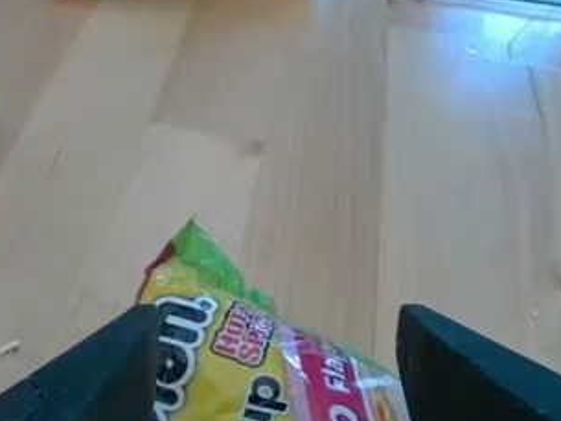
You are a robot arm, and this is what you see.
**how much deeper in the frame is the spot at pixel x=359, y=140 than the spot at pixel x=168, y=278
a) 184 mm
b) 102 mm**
b

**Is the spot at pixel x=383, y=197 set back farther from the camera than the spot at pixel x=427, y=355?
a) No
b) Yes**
b

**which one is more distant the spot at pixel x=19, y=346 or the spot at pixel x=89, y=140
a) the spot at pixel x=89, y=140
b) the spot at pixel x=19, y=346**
a

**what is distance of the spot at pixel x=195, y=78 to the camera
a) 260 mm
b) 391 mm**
a

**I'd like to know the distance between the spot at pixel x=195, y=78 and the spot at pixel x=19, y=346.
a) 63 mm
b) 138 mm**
b

